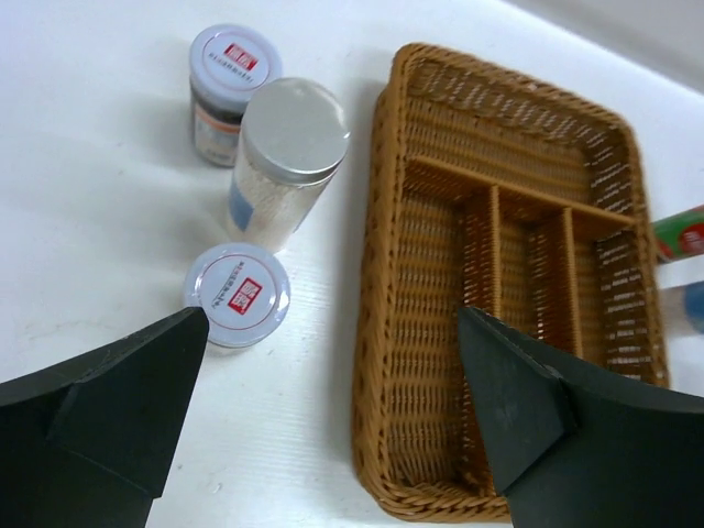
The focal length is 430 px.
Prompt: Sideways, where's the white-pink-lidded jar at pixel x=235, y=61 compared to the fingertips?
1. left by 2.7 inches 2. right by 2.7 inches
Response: 1.

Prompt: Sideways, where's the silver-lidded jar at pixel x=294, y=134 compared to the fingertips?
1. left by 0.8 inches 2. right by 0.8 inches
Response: 1.

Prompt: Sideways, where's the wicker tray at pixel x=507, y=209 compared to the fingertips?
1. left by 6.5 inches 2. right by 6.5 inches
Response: 2.

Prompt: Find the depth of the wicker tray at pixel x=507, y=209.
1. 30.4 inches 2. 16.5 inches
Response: 2.

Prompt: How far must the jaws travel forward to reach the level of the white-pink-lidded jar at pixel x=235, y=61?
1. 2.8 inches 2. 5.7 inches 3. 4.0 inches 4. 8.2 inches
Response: 4.

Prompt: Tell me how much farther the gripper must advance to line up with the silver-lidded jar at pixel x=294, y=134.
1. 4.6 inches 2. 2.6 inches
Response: 1.

